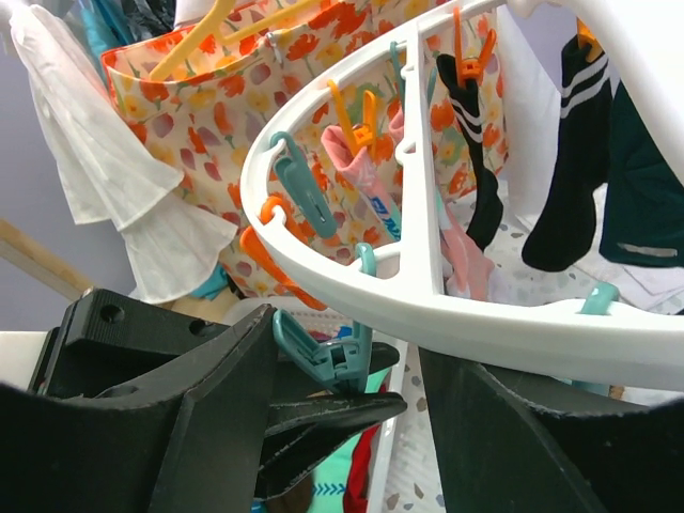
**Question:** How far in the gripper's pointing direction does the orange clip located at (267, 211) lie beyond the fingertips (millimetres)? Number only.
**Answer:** 34

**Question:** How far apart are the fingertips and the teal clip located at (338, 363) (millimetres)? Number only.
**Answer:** 21

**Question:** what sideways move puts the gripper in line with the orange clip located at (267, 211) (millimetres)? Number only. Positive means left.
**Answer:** 30

